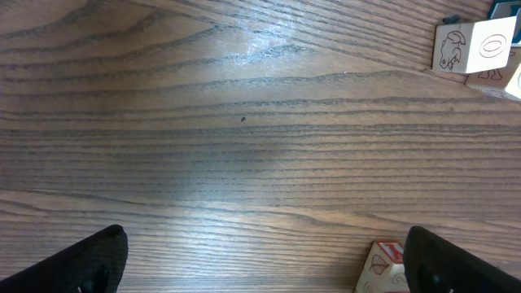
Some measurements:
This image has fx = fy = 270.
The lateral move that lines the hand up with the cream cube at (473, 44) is 131 mm right.
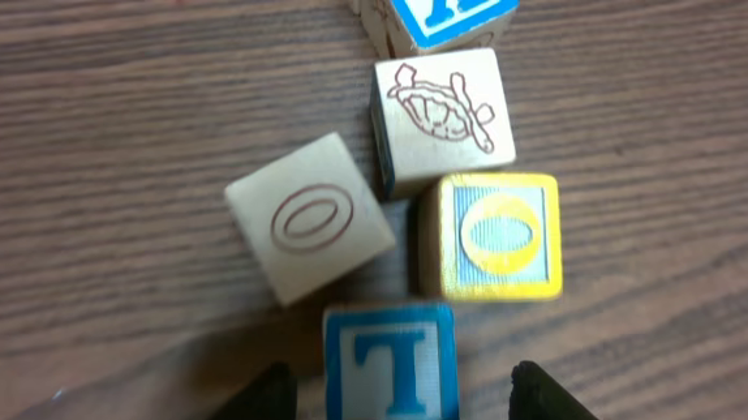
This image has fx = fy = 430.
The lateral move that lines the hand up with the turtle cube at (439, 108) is 11 mm right.
